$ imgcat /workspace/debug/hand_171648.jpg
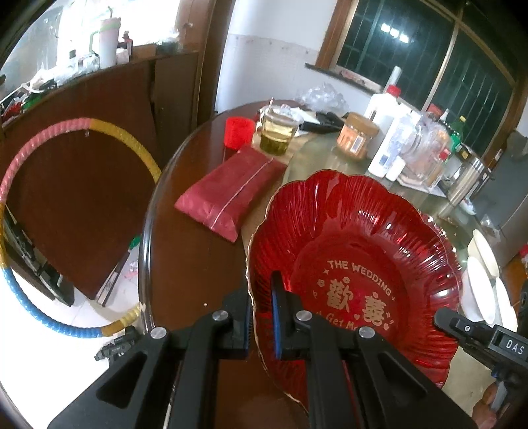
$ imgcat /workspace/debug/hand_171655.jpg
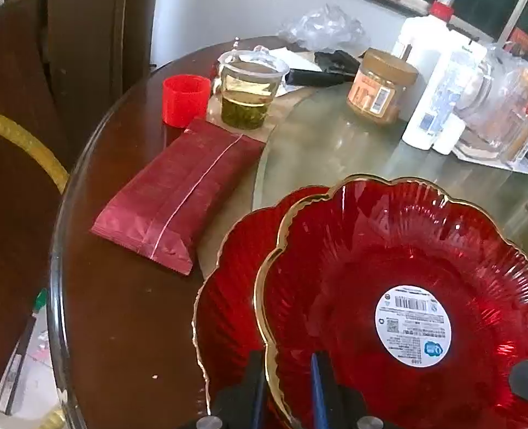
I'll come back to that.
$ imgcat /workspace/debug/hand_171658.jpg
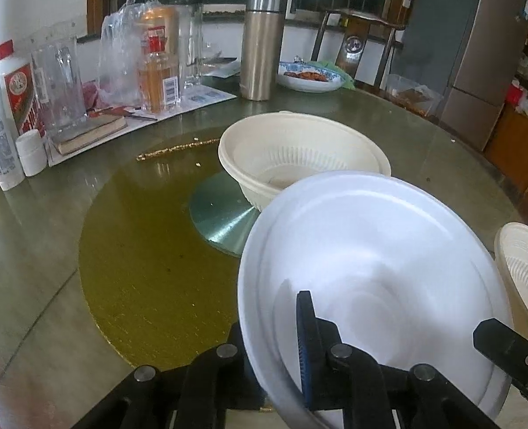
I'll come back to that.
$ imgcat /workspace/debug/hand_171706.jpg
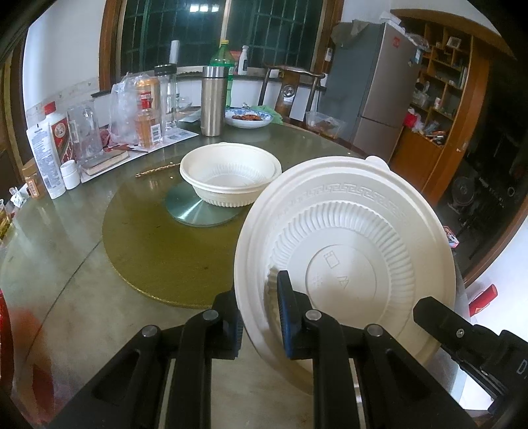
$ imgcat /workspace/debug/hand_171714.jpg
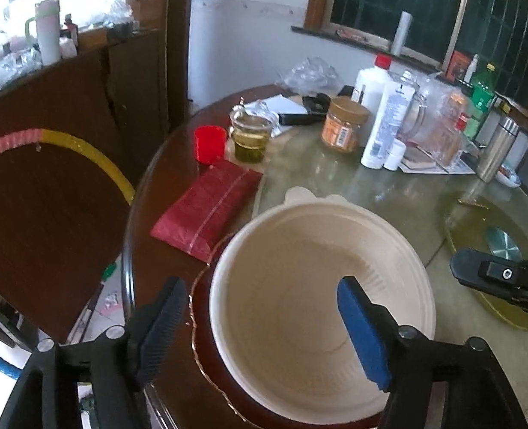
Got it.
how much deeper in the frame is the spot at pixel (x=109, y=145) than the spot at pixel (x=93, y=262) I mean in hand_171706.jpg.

19.4 centimetres.

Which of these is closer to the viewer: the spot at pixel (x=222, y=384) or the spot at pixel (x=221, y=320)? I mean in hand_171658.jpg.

The spot at pixel (x=222, y=384).

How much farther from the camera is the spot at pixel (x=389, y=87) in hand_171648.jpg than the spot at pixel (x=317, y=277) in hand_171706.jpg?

16.3 centimetres.

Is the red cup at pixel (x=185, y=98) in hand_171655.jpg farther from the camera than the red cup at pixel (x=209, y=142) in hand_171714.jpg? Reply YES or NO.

NO.

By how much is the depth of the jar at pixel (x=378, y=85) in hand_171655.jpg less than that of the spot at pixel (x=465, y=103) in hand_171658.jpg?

70.4 centimetres.

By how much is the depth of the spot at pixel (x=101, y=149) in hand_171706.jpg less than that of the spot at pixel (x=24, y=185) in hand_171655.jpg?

41.8 centimetres.

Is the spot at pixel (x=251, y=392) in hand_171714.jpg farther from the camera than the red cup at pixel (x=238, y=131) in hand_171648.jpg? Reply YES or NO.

NO.

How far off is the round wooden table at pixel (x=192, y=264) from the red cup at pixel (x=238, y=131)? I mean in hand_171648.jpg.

23.7 centimetres.

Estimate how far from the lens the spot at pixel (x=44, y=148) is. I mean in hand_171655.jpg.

75.6 centimetres.

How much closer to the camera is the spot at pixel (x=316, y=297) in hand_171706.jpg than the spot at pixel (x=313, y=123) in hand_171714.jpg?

43.0 centimetres.

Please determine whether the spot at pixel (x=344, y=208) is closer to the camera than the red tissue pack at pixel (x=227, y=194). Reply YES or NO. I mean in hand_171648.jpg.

YES.

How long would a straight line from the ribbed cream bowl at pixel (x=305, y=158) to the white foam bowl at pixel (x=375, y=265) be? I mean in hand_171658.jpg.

15.4 centimetres.

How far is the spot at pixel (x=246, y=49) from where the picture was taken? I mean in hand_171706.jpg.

110.9 centimetres.

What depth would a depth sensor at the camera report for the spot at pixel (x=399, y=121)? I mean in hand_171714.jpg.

37.0 centimetres.

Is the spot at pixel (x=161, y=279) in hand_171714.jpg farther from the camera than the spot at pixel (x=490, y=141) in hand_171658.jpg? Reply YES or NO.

NO.

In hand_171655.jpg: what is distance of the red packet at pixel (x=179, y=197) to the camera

25.7 centimetres.

